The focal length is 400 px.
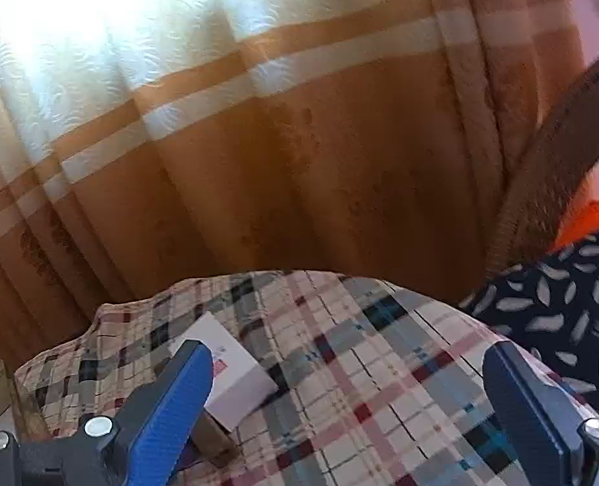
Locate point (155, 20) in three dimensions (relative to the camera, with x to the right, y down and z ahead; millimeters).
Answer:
(-175, -256, 390)

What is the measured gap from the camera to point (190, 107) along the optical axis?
0.428 m

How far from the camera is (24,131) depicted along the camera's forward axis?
46.3cm

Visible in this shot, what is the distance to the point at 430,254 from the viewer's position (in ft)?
1.723

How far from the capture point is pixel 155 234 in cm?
54.2

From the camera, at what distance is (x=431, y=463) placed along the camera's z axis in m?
0.139

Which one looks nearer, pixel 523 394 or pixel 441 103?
pixel 523 394

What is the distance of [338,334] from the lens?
0.758 feet

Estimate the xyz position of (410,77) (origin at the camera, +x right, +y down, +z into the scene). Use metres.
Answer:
(0.115, -0.176, 0.383)

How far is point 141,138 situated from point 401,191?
359 millimetres

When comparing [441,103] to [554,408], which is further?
[441,103]

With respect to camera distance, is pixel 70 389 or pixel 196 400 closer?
pixel 196 400

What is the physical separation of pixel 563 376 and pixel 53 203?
0.642m

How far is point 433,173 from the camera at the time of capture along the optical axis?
44.2 centimetres

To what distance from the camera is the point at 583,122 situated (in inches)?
12.79

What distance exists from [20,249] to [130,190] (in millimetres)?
249

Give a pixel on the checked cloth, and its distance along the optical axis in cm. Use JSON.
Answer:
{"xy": [374, 470], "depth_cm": 14.9}

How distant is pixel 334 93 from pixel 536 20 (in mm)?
245
